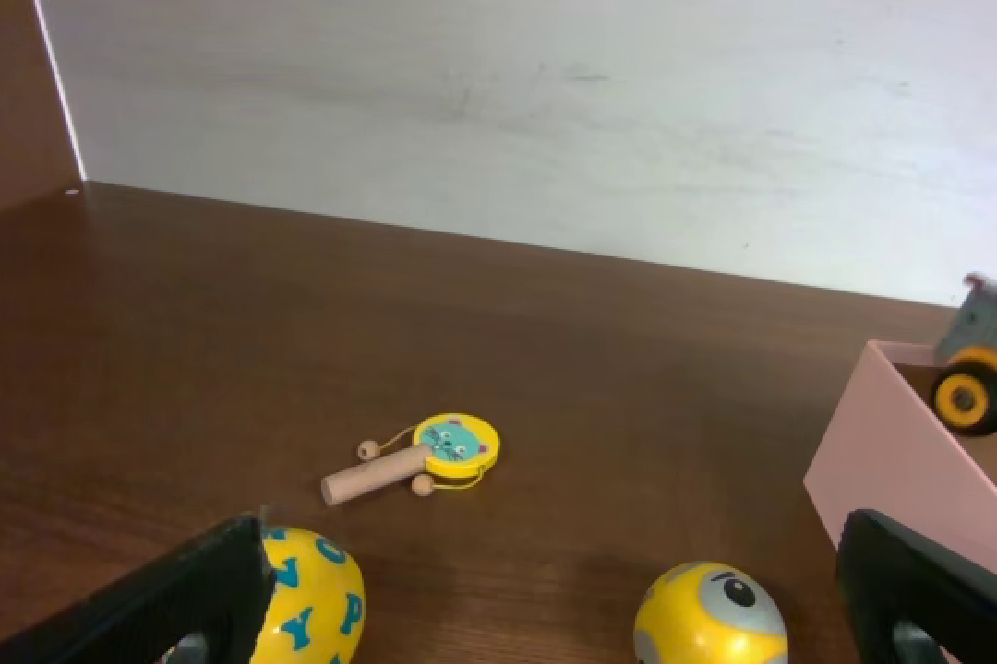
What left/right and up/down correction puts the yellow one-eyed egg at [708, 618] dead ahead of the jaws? 5 cm to the right and 12 cm down.
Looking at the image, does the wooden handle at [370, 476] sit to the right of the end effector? Nope.
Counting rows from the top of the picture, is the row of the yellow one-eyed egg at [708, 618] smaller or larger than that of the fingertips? Larger.
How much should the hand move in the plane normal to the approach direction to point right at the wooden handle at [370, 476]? 10 cm to the left and 13 cm down.
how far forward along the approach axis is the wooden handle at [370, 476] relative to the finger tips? Approximately 17 cm.
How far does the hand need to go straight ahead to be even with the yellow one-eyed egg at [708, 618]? Approximately 8 cm.
